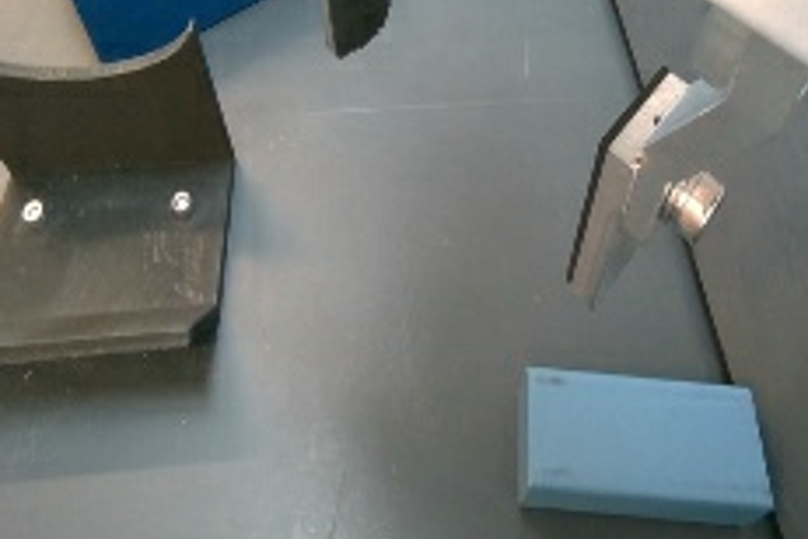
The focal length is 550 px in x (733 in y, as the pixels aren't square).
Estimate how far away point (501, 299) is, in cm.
28.5
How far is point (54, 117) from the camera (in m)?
0.275
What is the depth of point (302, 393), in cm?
25.9
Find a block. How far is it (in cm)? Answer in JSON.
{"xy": [610, 446], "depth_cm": 22.8}
